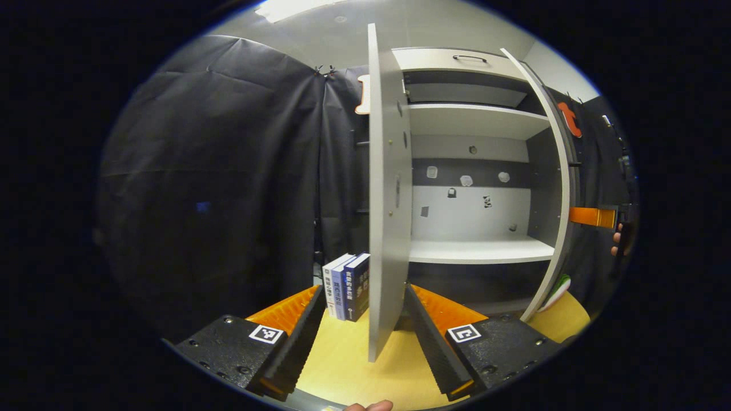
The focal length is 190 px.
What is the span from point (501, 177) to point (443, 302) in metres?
0.678

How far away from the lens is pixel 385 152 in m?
0.195

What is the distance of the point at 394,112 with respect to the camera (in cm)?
23.7

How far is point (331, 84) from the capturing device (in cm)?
82.9

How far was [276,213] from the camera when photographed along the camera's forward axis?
0.660 meters

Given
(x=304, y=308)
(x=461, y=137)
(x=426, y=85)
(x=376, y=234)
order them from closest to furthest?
(x=304, y=308) → (x=376, y=234) → (x=426, y=85) → (x=461, y=137)

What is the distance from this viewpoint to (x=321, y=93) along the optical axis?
2.636ft

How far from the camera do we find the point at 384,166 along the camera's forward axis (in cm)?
18.9

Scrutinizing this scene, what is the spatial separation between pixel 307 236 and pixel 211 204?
1.511ft

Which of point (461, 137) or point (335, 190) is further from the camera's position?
point (335, 190)

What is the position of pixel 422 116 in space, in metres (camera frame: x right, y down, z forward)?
(0.176, -0.313, 0.470)

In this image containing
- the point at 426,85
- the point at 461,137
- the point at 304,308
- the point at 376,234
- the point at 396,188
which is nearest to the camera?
the point at 304,308

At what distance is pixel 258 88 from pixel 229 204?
0.493m

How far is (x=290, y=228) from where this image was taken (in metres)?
0.729

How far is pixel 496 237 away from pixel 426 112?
1.833 feet

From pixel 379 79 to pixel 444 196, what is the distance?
1.811 ft

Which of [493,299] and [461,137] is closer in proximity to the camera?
[493,299]

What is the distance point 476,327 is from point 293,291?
0.846 meters

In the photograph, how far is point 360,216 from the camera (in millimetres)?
837

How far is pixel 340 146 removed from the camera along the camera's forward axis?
0.834 metres

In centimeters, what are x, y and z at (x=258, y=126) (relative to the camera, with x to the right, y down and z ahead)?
(-37.9, -33.0, 51.0)

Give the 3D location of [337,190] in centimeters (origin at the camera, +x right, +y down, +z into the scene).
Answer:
(-12.8, -8.9, 83.9)

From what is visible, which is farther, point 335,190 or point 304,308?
point 335,190
